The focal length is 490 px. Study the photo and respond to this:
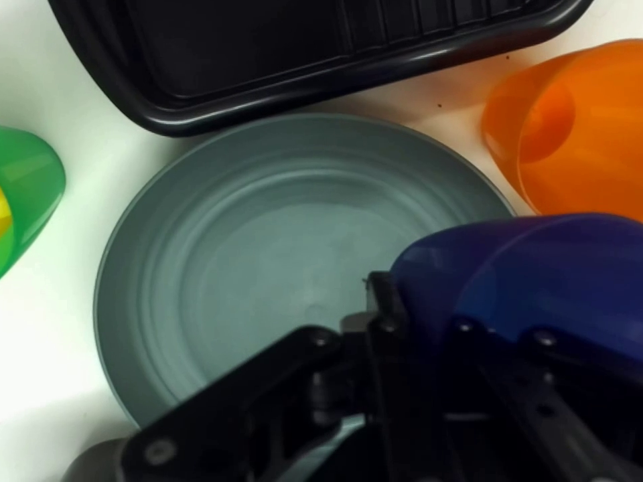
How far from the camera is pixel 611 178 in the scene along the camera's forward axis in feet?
0.805

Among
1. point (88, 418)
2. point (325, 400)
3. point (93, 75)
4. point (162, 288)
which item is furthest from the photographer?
point (88, 418)

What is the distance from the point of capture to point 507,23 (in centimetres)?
23.7

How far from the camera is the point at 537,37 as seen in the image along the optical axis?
23.8cm

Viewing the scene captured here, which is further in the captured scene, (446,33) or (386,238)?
(386,238)

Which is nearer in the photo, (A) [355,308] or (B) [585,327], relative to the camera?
(B) [585,327]

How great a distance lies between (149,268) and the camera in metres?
0.284

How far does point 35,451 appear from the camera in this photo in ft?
1.134

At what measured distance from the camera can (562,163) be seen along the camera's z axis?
271 millimetres

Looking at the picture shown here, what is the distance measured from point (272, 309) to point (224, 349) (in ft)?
0.140

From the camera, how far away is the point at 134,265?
27.7 cm

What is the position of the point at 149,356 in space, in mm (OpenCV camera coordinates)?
(-107, 72, 302)

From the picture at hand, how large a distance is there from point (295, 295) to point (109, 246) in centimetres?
11.3

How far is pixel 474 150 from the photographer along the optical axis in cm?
28.1

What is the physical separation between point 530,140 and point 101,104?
9.28 inches

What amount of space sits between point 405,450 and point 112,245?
0.711 ft

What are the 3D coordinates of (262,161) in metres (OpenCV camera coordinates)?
(-0.032, -0.043, 0.265)

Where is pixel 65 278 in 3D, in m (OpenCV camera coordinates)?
(-0.157, 0.023, 0.298)

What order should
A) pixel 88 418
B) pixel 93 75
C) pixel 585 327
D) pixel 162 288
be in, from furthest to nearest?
1. pixel 88 418
2. pixel 162 288
3. pixel 93 75
4. pixel 585 327

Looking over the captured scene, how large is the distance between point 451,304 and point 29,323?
0.286m

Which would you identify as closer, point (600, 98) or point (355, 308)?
point (600, 98)

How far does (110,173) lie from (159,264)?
0.059 metres

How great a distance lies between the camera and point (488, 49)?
0.238m
